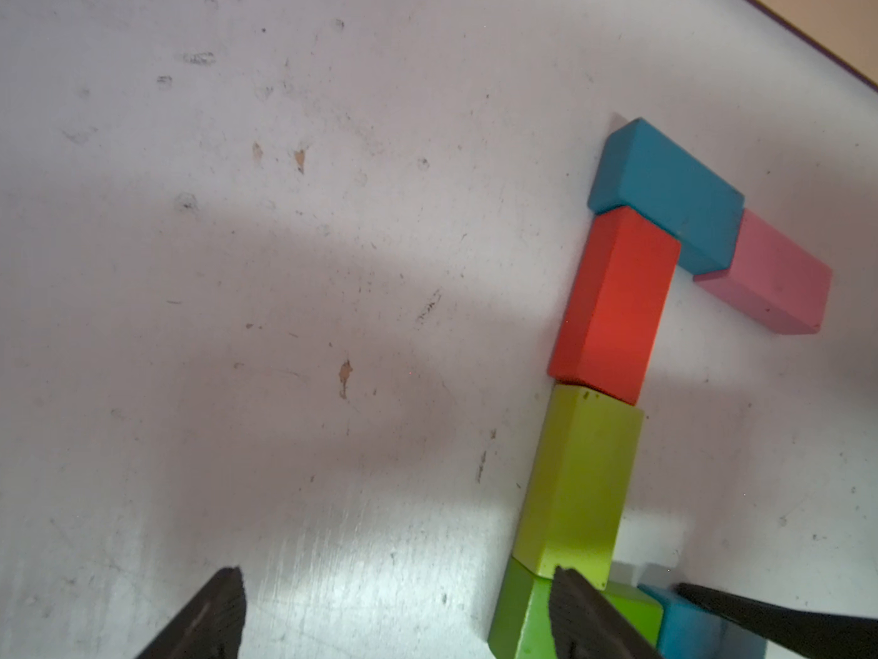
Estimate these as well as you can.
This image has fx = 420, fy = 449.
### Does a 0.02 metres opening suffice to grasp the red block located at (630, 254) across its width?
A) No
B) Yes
A)

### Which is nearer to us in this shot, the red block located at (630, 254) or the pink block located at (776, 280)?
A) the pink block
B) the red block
B)

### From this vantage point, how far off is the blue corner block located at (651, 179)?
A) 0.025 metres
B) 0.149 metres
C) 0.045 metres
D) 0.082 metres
B)

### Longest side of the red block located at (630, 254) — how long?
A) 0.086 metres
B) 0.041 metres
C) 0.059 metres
C)

